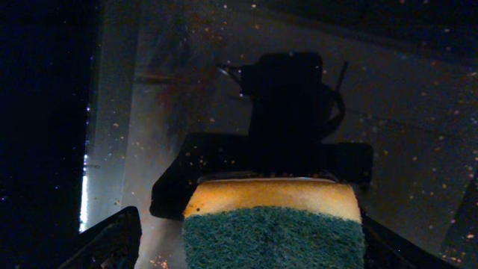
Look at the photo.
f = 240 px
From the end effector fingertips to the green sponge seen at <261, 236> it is 0.028 m.
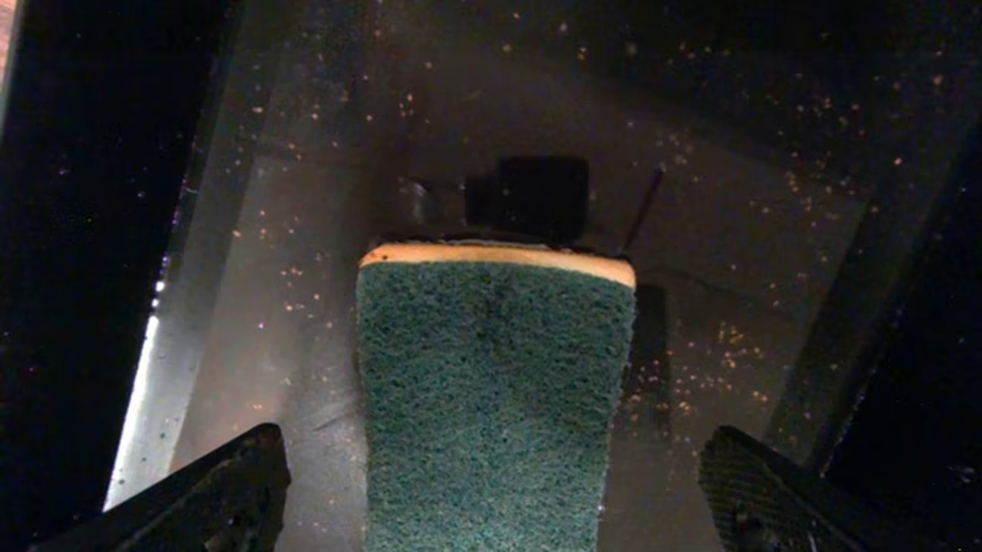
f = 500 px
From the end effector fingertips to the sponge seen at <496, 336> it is 0.024 m.
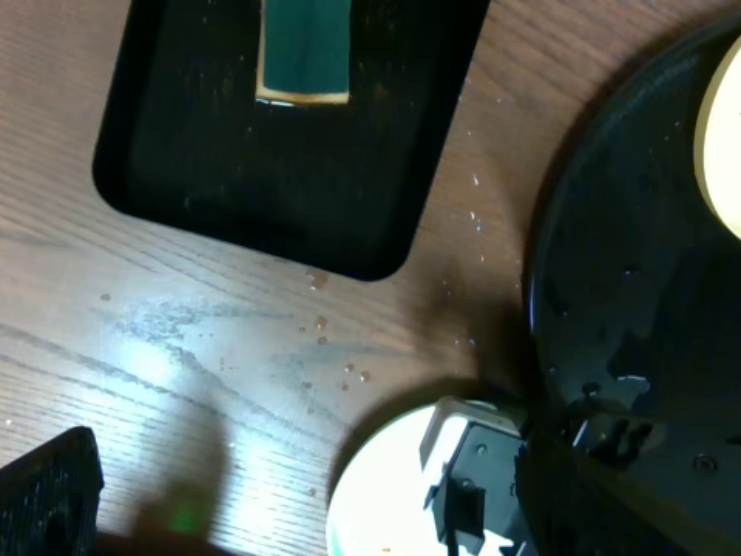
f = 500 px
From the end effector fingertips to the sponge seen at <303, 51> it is 0.248 m.
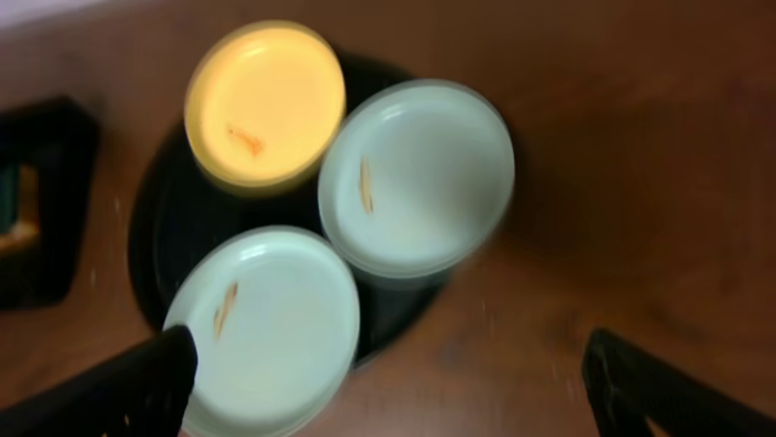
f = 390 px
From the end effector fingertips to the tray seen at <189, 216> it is 0.403 m.
